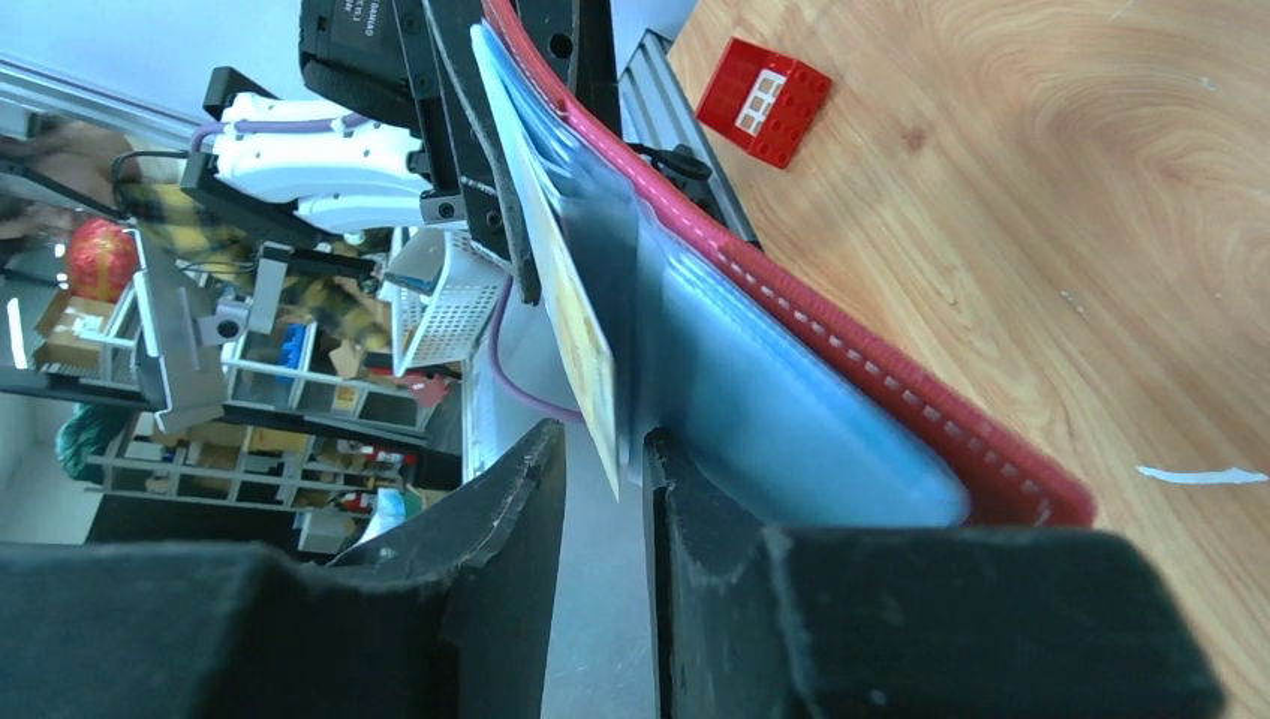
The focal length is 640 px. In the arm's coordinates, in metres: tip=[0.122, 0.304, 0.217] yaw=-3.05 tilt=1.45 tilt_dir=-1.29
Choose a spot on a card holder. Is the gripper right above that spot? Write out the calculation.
Card holder: at (779, 405)
Going straight down, the gripper lands at: (1057, 528)
Gap right in the image ≈ 0.057 m (as if seen from straight overhead; perspective puts the point's pixel left of the landing spot)
Gap up in the image ≈ -0.012 m (as if seen from straight overhead; perspective puts the point's pixel above the landing spot)
Image right, in the arm's axes = (cos(yaw), sin(yaw)) = (cos(-3.05), sin(-3.05)) = (-0.996, -0.091)
Image up, in the arm's axes = (-sin(yaw), cos(yaw)) = (0.091, -0.996)
Move = gap right * image right + gap up * image up = 0.057 * (-0.996, -0.091) + (-0.012) * (0.091, -0.996) = (-0.058, 0.007) m
Target = tip + move = (0.122, 0.304) + (-0.058, 0.007) = (0.064, 0.311) m
Distance to move = sqrt((-0.058)^2 + 0.007^2) = 0.058 m
Lined up (within 0.02 m)? 0.058 >= 0.02, so no
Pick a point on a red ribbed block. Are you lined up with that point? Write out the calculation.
Red ribbed block: at (775, 99)
Going straight down, the gripper lands at: (1057, 528)
Gap right in the image ≈ -0.075 m
Gap up in the image ≈ 0.280 m
Image right, in the arm's axes = (cos(yaw), sin(yaw)) = (cos(-3.05), sin(-3.05)) = (-0.996, -0.091)
Image up, in the arm's axes = (-sin(yaw), cos(yaw)) = (0.091, -0.996)
Move = gap right * image right + gap up * image up = -0.075 * (-0.996, -0.091) + 0.280 * (0.091, -0.996) = (0.100, -0.272) m
Target = tip + move = (0.122, 0.304) + (0.100, -0.272) = (0.222, 0.032) m
Distance to move = sqrt(0.100^2 + (-0.272)^2) = 0.290 m
Lined up (within 0.02 m)? 0.290 >= 0.02, so no
